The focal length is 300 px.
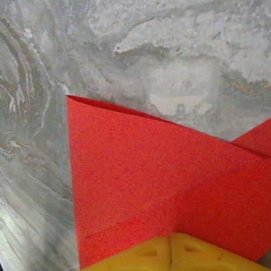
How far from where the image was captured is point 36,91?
13.9cm

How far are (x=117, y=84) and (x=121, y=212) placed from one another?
4.5cm

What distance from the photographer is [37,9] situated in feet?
0.402

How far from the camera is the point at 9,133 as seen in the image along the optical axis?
171 mm

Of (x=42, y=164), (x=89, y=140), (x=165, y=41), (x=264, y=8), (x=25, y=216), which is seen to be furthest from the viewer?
(x=25, y=216)

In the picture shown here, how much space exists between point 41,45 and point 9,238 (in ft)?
0.483

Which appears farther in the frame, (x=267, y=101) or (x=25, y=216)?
(x=25, y=216)

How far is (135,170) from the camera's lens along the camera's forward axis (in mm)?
98

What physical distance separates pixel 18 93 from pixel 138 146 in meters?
0.085

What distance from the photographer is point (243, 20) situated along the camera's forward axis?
0.207ft

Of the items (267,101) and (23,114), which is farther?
(23,114)

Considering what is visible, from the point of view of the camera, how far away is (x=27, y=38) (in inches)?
5.27

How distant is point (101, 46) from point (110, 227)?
66 mm

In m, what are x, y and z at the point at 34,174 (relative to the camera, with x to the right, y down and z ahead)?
(-0.051, 0.020, 0.160)

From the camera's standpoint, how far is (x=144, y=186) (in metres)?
0.097

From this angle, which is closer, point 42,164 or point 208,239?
point 208,239

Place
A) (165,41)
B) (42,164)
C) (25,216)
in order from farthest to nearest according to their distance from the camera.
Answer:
(25,216) → (42,164) → (165,41)

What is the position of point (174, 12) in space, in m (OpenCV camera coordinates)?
(0.010, -0.032, 0.076)

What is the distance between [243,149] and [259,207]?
0.015 meters

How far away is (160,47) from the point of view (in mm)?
82

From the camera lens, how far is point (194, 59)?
7.5 cm

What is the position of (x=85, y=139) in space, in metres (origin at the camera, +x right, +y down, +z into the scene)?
(-0.018, 0.002, 0.114)
